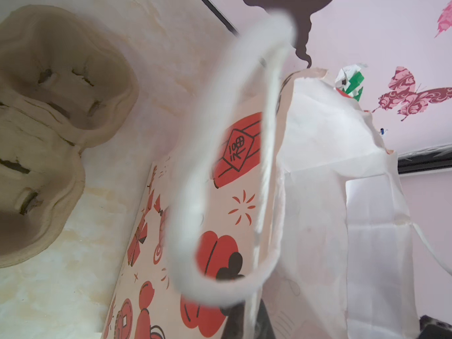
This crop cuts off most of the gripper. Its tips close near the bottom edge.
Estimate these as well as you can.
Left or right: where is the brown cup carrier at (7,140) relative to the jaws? The brown cup carrier at (7,140)? left.
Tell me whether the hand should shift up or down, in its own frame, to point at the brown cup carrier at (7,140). The gripper should go up.
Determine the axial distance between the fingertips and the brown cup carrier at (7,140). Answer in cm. 12.1 centimetres ahead.
